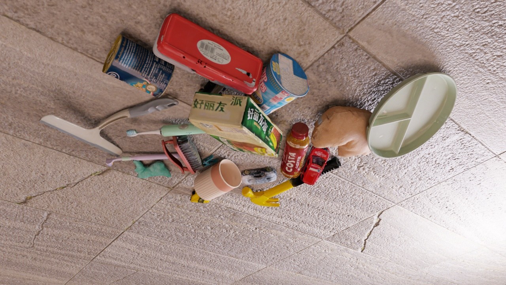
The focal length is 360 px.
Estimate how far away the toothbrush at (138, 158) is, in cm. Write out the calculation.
Edges: (105, 162), (178, 154)
Actual size across the view ≈ 18.8 cm
Apparent size = √((178 − 105)² + (162 − 154)²) = 73 px
Depth = focal length × actual size ÷ apparent size = 360 × 18.8 ÷ 73 = 92.7 cm
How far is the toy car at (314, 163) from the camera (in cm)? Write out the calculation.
Edges: (325, 147), (308, 184)
Actual size across the view ≈ 10.6 cm
Apparent size = √((325 − 308)² + (184 − 147)²) = 41 px
Depth = focal length × actual size ÷ apparent size = 360 × 10.6 ÷ 41 = 93.1 cm
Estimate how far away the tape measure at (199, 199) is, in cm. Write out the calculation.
Edges: (192, 191), (208, 202)
Actual size across the view ≈ 6.0 cm
Apparent size = √((208 − 192)² + (202 − 191)²) = 19 px
Depth = focal length × actual size ÷ apparent size = 360 × 6.0 ÷ 19 = 113.7 cm
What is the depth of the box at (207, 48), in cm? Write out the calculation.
Edges: (159, 31), (259, 81)
Actual size across the view ≈ 20.6 cm
Apparent size = √((259 − 159)² + (81 − 31)²) = 112 px
Depth = focal length × actual size ÷ apparent size = 360 × 20.6 ÷ 112 = 66.2 cm
